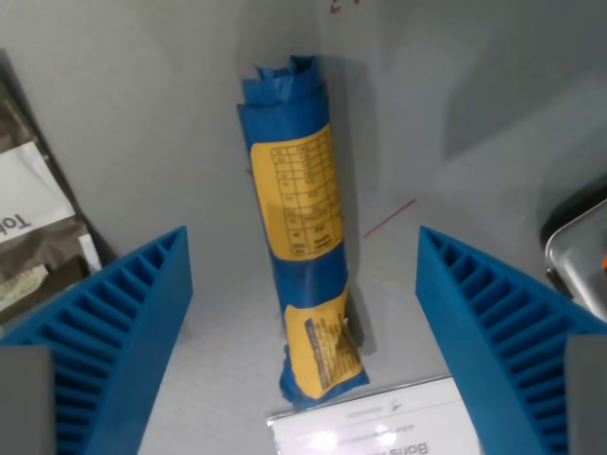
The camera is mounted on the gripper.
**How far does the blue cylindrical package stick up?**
~3.5 cm.

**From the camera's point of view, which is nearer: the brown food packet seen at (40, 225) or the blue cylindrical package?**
The blue cylindrical package.

